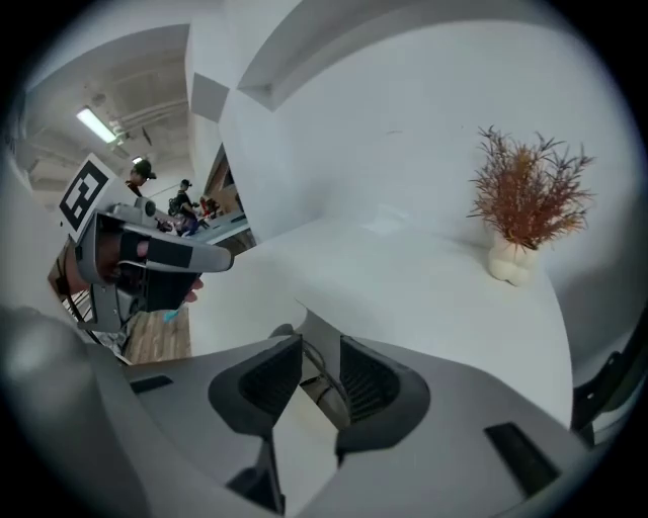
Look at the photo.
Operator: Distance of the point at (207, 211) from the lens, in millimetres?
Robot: Approximately 2902 millimetres
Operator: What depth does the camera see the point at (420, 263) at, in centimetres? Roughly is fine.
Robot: Approximately 29 centimetres
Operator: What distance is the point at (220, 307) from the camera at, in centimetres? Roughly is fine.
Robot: Approximately 28 centimetres
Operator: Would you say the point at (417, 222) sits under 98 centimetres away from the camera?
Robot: Yes
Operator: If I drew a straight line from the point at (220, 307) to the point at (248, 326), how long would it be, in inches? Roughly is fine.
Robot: Approximately 4 inches
